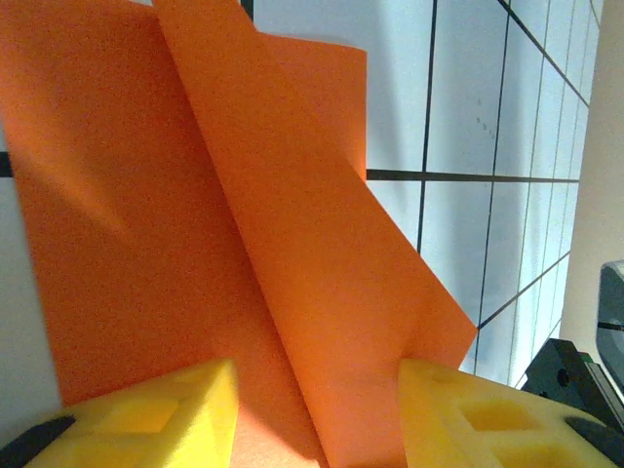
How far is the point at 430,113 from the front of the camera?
0.550 feet

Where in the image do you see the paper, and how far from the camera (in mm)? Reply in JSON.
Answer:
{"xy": [195, 195], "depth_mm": 86}

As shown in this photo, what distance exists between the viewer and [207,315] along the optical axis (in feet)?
0.303

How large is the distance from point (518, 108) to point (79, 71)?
0.922 feet

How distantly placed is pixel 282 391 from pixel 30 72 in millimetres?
98

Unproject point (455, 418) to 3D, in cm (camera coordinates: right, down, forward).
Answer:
(2.5, 3.1, 6.5)

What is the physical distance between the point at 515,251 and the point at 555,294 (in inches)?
9.71

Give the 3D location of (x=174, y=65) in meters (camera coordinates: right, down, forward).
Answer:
(-0.028, -0.035, 0.079)

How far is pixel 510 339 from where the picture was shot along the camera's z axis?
0.337 m

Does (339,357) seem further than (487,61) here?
No

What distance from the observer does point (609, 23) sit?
533 millimetres

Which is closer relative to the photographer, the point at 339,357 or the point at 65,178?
the point at 65,178

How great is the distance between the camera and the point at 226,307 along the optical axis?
9.7cm

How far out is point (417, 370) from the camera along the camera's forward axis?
0.271ft

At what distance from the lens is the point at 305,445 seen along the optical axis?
12.6cm

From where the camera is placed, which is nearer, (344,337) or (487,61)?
(344,337)

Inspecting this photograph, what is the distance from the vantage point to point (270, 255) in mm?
88

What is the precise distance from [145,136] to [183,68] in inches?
0.60
